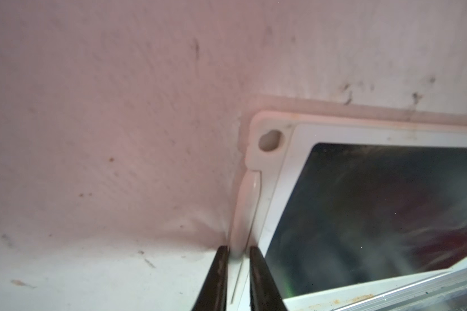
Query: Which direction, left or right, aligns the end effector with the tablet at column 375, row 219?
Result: Right.
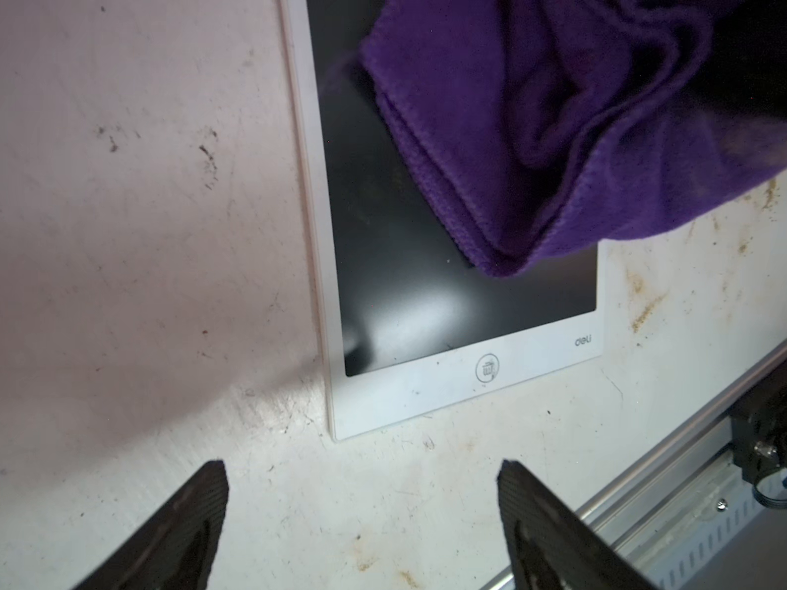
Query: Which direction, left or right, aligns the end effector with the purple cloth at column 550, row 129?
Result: Right.
